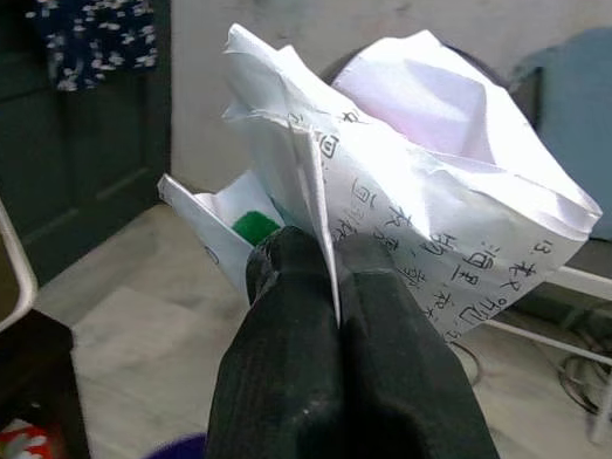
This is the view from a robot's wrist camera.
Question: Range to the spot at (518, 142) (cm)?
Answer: The spot at (518, 142) sits about 10.0 cm away.

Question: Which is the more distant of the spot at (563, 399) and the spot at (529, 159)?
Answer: The spot at (563, 399) is farther.

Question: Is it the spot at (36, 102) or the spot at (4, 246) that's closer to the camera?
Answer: I'd say the spot at (4, 246).

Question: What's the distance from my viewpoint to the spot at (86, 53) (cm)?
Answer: 91.8 cm.

